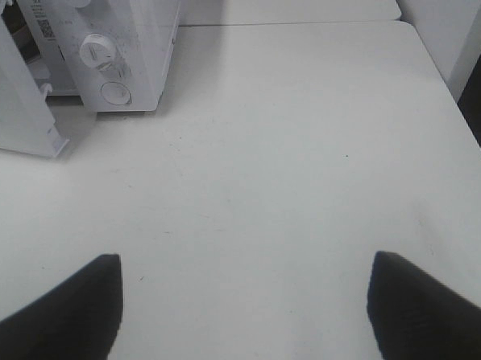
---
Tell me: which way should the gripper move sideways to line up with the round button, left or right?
Left.
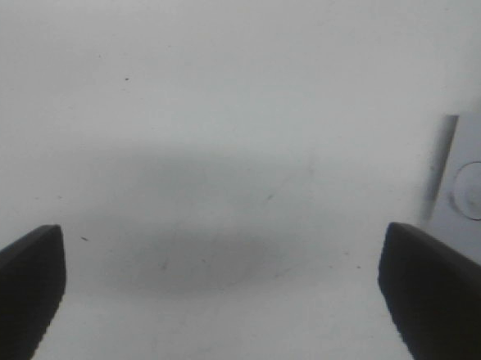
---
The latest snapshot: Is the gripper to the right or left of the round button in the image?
Left.
